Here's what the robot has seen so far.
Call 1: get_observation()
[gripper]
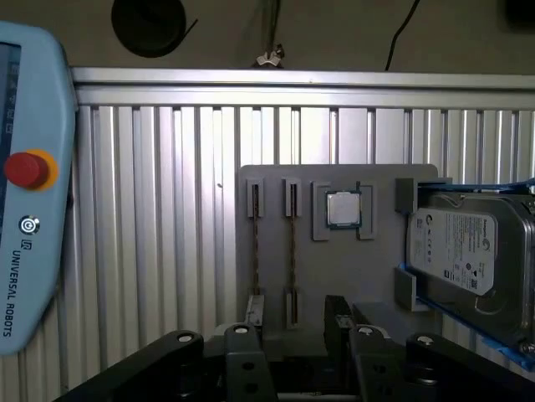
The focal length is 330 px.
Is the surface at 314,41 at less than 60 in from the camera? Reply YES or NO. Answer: YES
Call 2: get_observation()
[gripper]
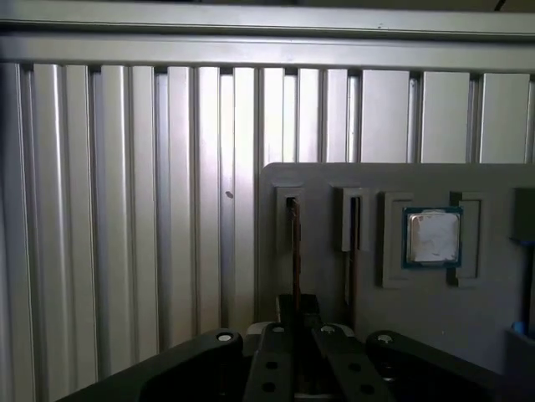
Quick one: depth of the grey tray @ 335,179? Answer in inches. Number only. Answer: 7.9
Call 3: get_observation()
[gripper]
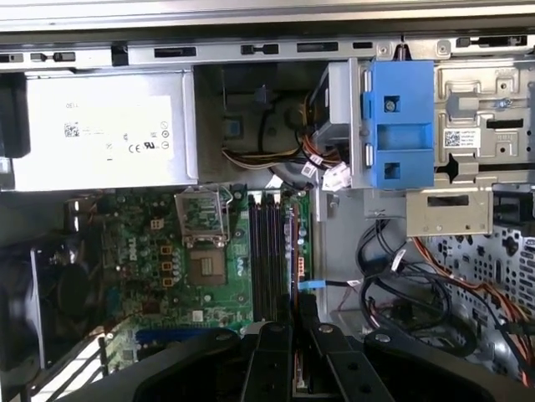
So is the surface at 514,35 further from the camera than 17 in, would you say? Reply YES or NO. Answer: NO
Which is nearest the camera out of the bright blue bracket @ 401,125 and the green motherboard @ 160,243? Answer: bright blue bracket
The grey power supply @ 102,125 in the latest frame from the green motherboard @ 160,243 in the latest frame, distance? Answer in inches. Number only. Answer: 7.1
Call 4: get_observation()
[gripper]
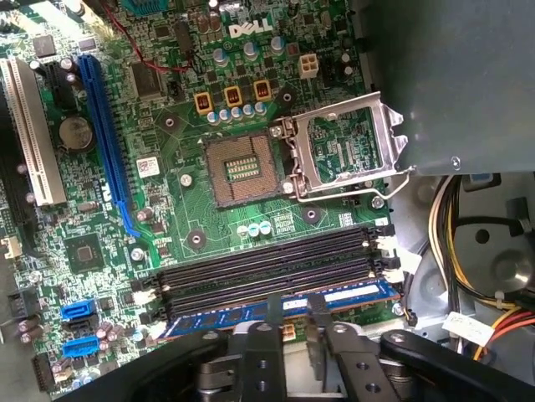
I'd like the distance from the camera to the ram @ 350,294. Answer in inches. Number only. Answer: 7.2
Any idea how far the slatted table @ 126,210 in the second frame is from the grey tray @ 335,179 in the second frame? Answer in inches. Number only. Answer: 5.1
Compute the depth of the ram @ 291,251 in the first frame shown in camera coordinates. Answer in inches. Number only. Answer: 13.1
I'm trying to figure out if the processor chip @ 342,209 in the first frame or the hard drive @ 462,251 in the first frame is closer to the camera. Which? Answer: hard drive
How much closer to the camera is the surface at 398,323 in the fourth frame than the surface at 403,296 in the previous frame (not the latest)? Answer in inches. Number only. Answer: 5.6
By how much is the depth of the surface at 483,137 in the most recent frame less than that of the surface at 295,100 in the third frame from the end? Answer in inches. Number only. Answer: 3.1
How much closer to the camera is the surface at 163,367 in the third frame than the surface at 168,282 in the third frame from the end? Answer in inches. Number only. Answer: 4.8
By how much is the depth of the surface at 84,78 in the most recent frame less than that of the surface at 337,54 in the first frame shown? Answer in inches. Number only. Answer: 37.3
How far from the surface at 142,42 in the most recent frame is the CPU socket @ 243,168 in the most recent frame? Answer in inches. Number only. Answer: 3.9
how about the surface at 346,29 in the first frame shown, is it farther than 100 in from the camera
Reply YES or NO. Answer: NO
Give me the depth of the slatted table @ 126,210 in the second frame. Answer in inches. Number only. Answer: 8.0
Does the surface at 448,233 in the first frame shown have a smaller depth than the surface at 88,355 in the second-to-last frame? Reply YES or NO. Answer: YES
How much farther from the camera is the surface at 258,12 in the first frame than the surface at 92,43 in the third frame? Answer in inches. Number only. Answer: 35.8
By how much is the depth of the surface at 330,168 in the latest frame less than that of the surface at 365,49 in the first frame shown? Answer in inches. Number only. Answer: 36.9
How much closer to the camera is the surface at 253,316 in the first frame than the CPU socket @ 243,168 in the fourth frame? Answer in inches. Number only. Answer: 3.1
